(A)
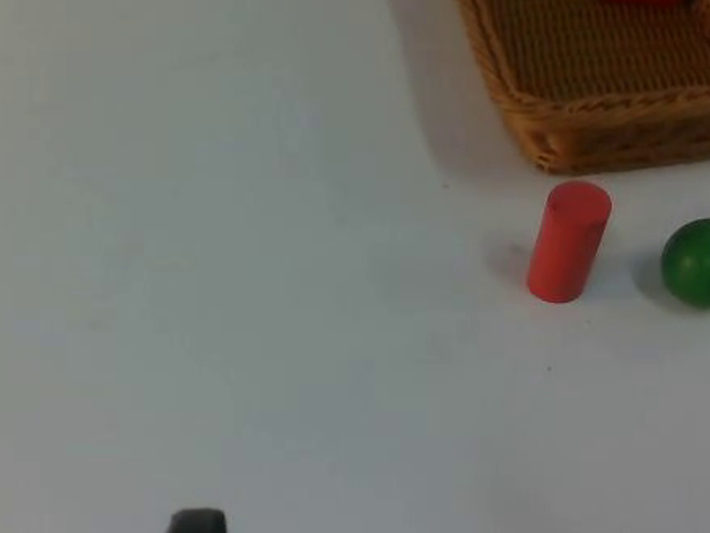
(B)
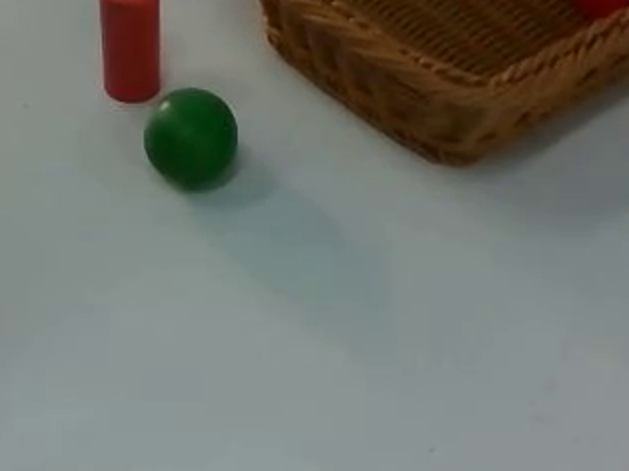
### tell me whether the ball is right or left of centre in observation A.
right

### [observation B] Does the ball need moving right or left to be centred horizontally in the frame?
right

